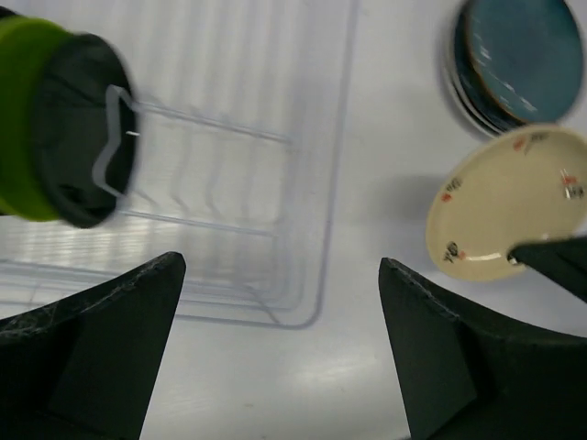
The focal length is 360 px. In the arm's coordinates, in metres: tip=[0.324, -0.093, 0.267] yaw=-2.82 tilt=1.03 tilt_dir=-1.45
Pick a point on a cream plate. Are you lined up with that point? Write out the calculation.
Cream plate: at (515, 192)
Going straight down, the gripper lands at: (214, 263)
Gap right in the image ≈ 0.247 m
Gap up in the image ≈ 0.065 m
Image right, in the arm's axes = (cos(yaw), sin(yaw)) = (cos(-2.82), sin(-2.82)) = (-0.949, -0.316)
Image up, in the arm's axes = (-sin(yaw), cos(yaw)) = (0.316, -0.949)
Move = gap right · image right + gap up · image up = 0.247 · (-0.949, -0.316) + 0.065 · (0.316, -0.949) = (-0.214, -0.140) m
Goal = tip + move = (0.324, -0.093) + (-0.214, -0.140) = (0.110, -0.233) m
Distance to move = √((-0.214)² + (-0.140)²) = 0.256 m
Lined up (within 0.02 m)? 0.256 ≥ 0.02, so no
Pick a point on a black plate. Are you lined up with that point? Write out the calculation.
Black plate: at (68, 116)
Going straight down, the gripper lands at: (214, 263)
Gap right in the image ≈ -0.120 m
Gap up in the image ≈ 0.103 m
Image right, in the arm's axes = (cos(yaw), sin(yaw)) = (cos(-2.82), sin(-2.82)) = (-0.949, -0.316)
Image up, in the arm's axes = (-sin(yaw), cos(yaw)) = (0.316, -0.949)
Move = gap right · image right + gap up · image up = -0.120 · (-0.949, -0.316) + 0.103 · (0.316, -0.949) = (0.146, -0.060) m
Goal = tip + move = (0.324, -0.093) + (0.146, -0.060) = (0.470, -0.153) m
Distance to move = √(0.146² + (-0.060)²) = 0.158 m
Lined up (within 0.02 m)? 0.158 ≥ 0.02, so no
